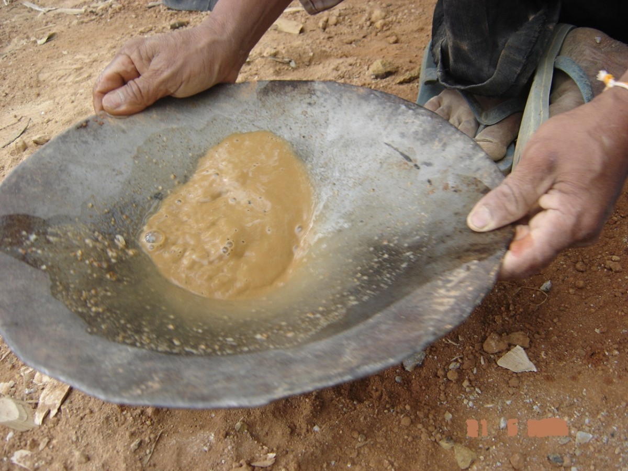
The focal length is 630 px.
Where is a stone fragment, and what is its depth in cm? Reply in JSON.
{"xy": [517, 361], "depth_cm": 71.6}
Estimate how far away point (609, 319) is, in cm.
73.1
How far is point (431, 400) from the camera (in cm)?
70.8
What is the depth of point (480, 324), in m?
0.76
